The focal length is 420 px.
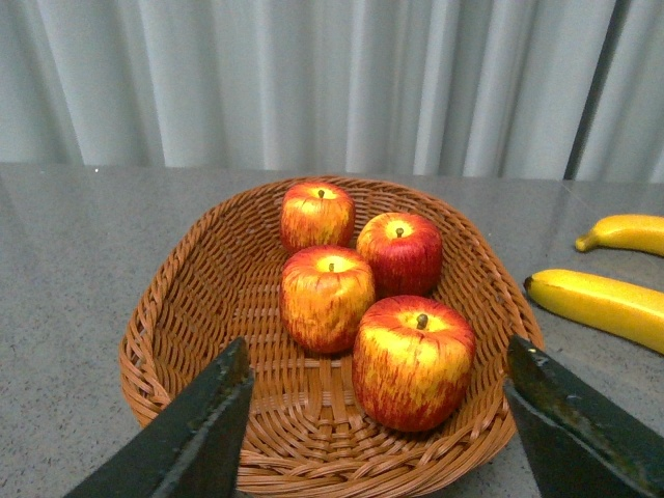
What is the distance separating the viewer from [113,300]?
36.2 centimetres

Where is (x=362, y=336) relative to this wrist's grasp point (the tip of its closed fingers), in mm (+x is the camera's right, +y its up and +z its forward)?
(6, -25, 117)

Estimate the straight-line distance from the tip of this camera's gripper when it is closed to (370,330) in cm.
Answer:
11.7

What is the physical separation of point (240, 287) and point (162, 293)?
9.9 cm

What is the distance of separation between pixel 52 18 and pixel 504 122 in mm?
662

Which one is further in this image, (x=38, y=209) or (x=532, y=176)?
(x=532, y=176)

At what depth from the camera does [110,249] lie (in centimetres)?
43.8

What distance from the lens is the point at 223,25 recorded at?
0.596 m

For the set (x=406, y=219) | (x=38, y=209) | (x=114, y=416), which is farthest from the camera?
(x=38, y=209)

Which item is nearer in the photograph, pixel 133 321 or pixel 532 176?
pixel 133 321

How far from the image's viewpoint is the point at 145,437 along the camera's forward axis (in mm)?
66

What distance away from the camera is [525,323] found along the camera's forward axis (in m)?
0.241

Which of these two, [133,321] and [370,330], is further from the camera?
[133,321]

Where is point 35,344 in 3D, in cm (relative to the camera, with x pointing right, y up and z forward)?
(-22.6, -6.9, 31.3)

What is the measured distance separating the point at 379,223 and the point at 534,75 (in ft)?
1.486

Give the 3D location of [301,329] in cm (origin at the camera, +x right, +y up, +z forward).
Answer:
(-2.0, -4.9, 27.3)

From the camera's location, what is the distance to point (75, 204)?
53.8 cm

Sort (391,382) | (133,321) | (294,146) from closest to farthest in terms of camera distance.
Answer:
1. (391,382)
2. (133,321)
3. (294,146)

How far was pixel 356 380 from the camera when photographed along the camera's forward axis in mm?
229

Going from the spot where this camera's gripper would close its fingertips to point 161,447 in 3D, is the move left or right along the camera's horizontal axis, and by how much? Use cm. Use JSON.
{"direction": "left", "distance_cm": 3.7}

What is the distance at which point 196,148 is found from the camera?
66.7 cm

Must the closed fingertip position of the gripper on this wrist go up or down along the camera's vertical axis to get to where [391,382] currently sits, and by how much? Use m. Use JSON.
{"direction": "down", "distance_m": 0.045}

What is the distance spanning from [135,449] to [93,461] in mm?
218

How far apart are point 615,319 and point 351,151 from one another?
0.444 metres

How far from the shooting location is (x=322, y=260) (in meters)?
0.285

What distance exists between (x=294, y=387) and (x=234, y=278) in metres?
0.128

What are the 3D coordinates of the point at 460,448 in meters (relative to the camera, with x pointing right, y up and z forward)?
(0.054, -0.081, 0.172)
